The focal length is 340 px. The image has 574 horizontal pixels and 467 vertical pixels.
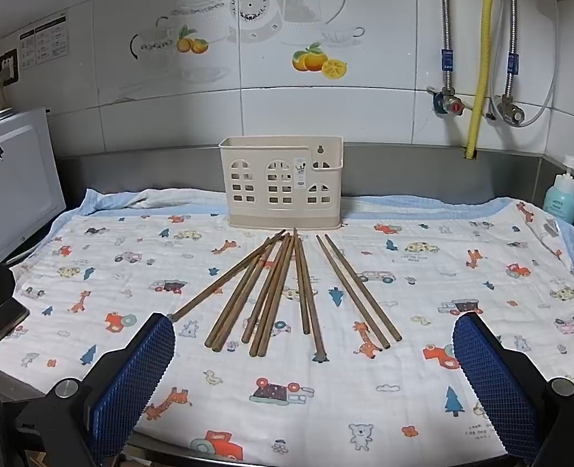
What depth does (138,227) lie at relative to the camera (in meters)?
0.600

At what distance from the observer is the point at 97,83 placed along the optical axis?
616mm

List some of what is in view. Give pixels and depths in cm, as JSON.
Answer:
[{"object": "cloth", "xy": [424, 287], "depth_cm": 42.0}]

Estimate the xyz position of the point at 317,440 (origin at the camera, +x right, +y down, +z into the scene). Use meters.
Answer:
(0.022, 0.173, 0.249)

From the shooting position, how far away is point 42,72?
23.72 inches

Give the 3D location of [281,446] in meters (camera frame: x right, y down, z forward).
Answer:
(-0.007, 0.175, 0.245)

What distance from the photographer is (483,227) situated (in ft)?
1.803

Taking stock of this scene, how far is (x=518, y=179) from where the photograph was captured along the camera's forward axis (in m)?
0.609

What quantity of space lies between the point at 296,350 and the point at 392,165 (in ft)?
1.403

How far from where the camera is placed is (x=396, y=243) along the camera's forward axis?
521mm

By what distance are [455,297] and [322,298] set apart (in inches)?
6.73

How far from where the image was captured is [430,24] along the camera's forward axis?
512mm

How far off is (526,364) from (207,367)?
31.0cm

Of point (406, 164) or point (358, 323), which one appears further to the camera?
point (406, 164)

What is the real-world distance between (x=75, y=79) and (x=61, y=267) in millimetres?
428

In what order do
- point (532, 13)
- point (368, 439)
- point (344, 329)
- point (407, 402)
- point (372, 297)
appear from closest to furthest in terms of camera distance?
point (368, 439)
point (407, 402)
point (344, 329)
point (372, 297)
point (532, 13)

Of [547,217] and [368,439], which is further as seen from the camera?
[547,217]

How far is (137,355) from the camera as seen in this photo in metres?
0.086
